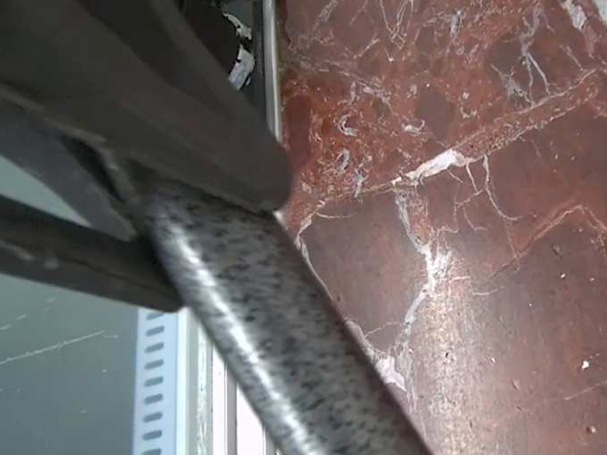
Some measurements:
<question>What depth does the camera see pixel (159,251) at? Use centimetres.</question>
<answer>11.8cm.</answer>
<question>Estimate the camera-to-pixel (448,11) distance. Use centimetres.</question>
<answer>37.8cm.</answer>
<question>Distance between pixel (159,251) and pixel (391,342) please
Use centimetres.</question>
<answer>24.5cm.</answer>
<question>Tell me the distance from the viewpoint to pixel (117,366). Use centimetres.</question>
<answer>47.6cm.</answer>
